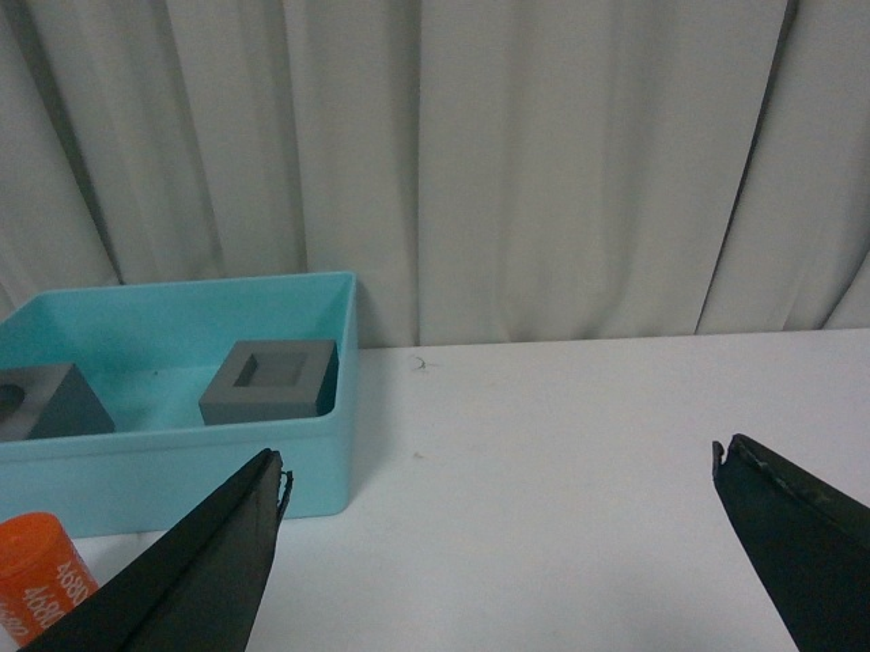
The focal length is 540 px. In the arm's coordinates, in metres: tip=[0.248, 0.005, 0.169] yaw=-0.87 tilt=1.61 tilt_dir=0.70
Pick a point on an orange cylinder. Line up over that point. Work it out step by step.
Orange cylinder: at (46, 580)
Spot straight below the gripper: below the image
Error right in the image ≈ -0.232 m
Error up in the image ≈ 0.122 m
Image right, in the arm's axes = (cos(yaw), sin(yaw)) = (cos(-0.87), sin(-0.87)) = (0.645, -0.764)
Image up, in the arm's axes = (-sin(yaw), cos(yaw)) = (0.764, 0.645)
Move = error right × image right + error up × image up = -0.232 × (0.645, -0.764) + 0.122 × (0.764, 0.645) = (-0.056, 0.256) m
New position = tip + move = (0.248, 0.005) + (-0.056, 0.256) = (0.192, 0.261) m
Length of the move = √((-0.056)² + 0.256²) = 0.262 m
Lined up to begin with (within 0.02 m)? 0.262 ≥ 0.02, so no
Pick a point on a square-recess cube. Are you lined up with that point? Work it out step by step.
Square-recess cube: at (269, 379)
Spot straight below the gripper: below the image
Error right in the image ≈ -0.154 m
Error up in the image ≈ 0.306 m
Image right, in the arm's axes = (cos(yaw), sin(yaw)) = (cos(-0.87), sin(-0.87)) = (0.645, -0.764)
Image up, in the arm's axes = (-sin(yaw), cos(yaw)) = (0.764, 0.645)
Move = error right × image right + error up × image up = -0.154 × (0.645, -0.764) + 0.306 × (0.764, 0.645) = (0.134, 0.315) m
New position = tip + move = (0.248, 0.005) + (0.134, 0.315) = (0.382, 0.320) m
Length of the move = √(0.134² + 0.315²) = 0.342 m
Lined up (within 0.02 m)? 0.342 ≥ 0.02, so no
